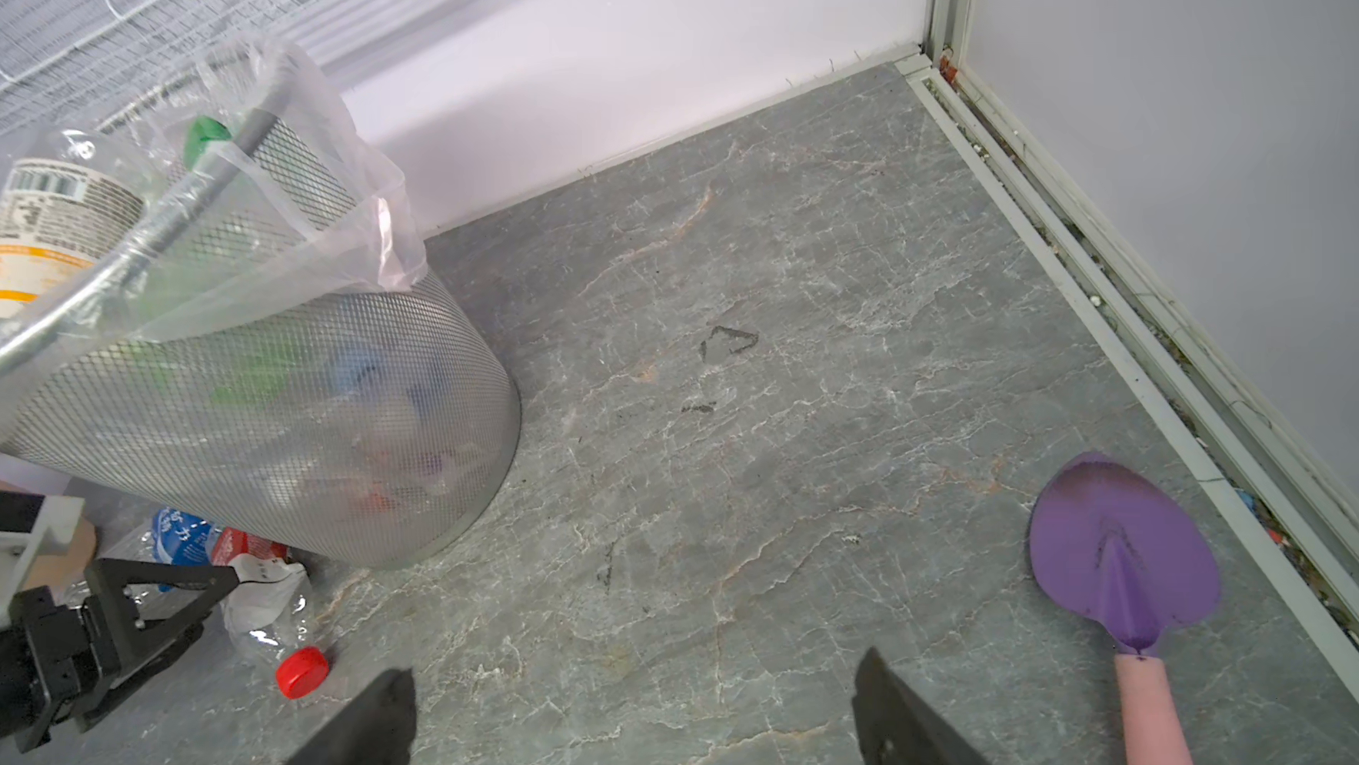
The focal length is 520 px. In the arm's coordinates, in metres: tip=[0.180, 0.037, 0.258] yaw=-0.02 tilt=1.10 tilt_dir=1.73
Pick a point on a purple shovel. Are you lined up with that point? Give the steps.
Purple shovel: pixel (1120, 556)
Going straight down, the gripper lands at: (777, 753)
Gap right in the picture ≈ 0.186 m
Gap up in the picture ≈ 0.075 m
Picture right, in the arm's axes = (cos(yaw), sin(yaw)) = (cos(-0.02), sin(-0.02)) = (1.000, -0.020)
Picture up, in the arm's axes = (-sin(yaw), cos(yaw)) = (0.020, 1.000)
Move = gap right × picture right + gap up × picture up = 0.186 × (1.000, -0.020) + 0.075 × (0.020, 1.000) = (0.188, 0.071) m
New position = tip + move = (0.180, 0.037) + (0.188, 0.071) = (0.368, 0.108) m
Length of the move = √(0.188² + 0.071²) = 0.201 m
Lined up (within 0.02 m)? 0.201 ≥ 0.02, so no
